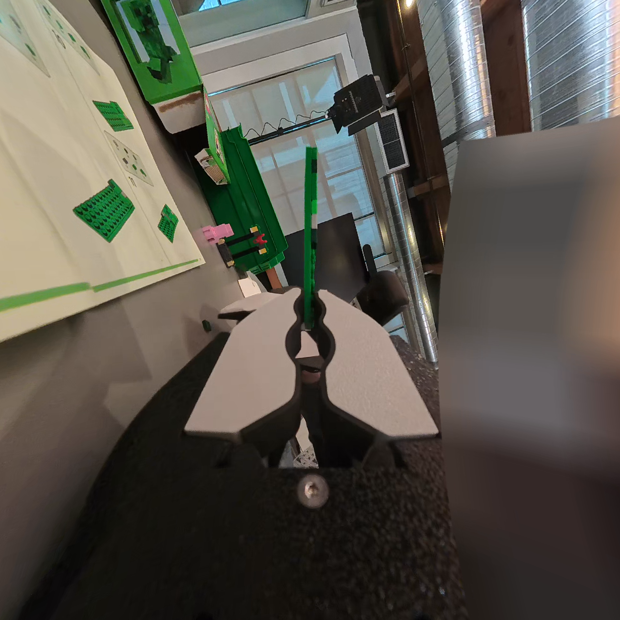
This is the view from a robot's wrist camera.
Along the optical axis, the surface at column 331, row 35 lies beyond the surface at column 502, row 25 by 4.2 ft.
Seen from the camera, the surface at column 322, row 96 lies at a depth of 12.6 ft.
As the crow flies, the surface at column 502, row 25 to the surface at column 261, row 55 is 9.2 ft.
